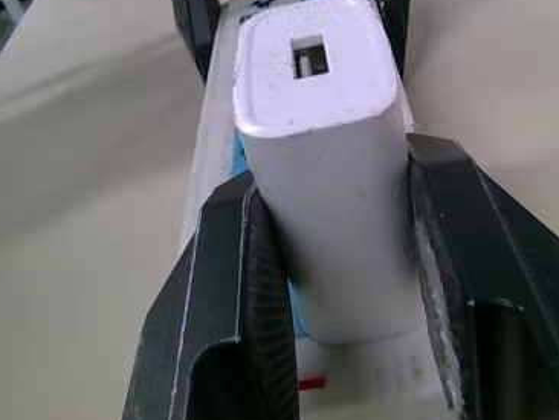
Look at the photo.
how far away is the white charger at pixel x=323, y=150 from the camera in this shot Roughly 78 mm from the viewpoint.
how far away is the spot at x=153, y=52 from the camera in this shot Roughly 288 mm from the viewpoint.
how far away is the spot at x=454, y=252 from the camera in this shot Roughly 67 mm from the viewpoint.
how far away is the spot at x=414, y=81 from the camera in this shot Roughly 195 mm from the viewpoint.
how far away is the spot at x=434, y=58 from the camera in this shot Roughly 202 mm from the viewpoint.
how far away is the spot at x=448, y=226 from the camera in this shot Roughly 70 mm from the viewpoint.
